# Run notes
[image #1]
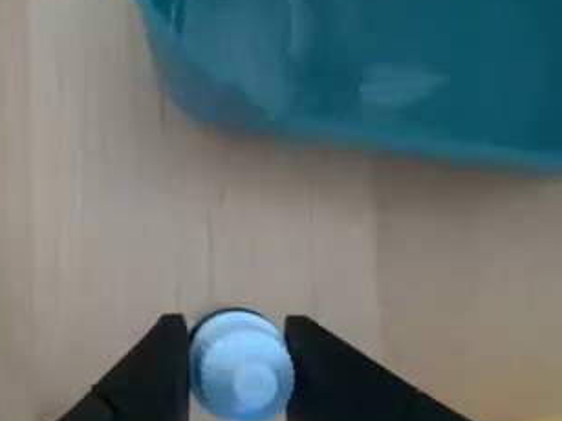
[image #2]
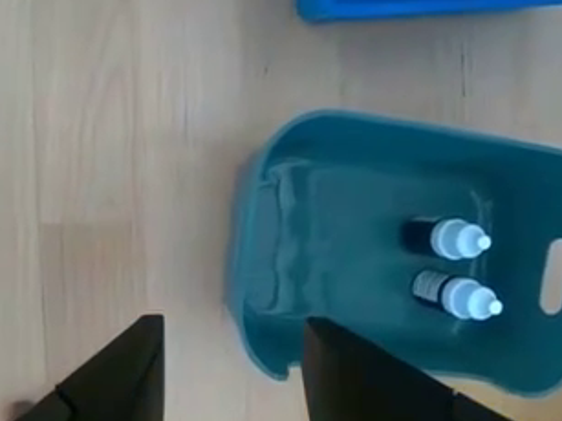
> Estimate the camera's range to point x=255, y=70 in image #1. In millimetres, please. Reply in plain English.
In camera coordinates, point x=255, y=70 in image #1 has a depth of 167 millimeters.
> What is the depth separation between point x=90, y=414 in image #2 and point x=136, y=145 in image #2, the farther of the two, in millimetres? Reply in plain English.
Along the viewing axis, point x=136, y=145 in image #2 lies beyond point x=90, y=414 in image #2 by 198 millimeters.
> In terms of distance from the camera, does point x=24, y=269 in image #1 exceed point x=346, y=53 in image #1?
no
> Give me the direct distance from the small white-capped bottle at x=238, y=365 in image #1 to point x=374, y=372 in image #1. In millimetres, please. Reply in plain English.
The distance from the small white-capped bottle at x=238, y=365 in image #1 to point x=374, y=372 in image #1 is 19 millimeters.
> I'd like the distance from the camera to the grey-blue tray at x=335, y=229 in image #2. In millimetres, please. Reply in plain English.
Seen from the camera, the grey-blue tray at x=335, y=229 in image #2 lies at a depth of 294 millimeters.
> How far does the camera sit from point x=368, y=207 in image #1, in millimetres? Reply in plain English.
Seen from the camera, point x=368, y=207 in image #1 lies at a depth of 174 millimeters.
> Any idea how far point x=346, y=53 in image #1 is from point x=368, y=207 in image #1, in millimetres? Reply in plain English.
Point x=346, y=53 in image #1 and point x=368, y=207 in image #1 are 44 millimeters apart.
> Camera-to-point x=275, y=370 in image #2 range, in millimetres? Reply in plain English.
The estimated depth of point x=275, y=370 in image #2 from the camera is 229 millimeters.
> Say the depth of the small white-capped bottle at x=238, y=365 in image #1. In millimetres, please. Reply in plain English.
The small white-capped bottle at x=238, y=365 in image #1 appears at a camera distance of 87 millimeters.
